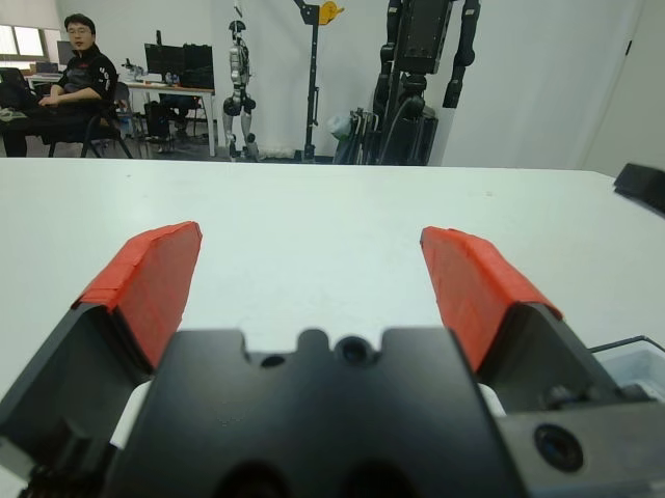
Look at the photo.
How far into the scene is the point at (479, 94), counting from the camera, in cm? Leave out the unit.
273.0
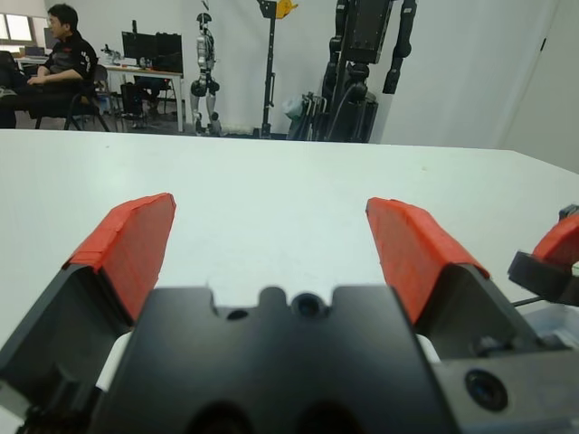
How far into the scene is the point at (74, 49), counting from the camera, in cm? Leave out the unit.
242.5
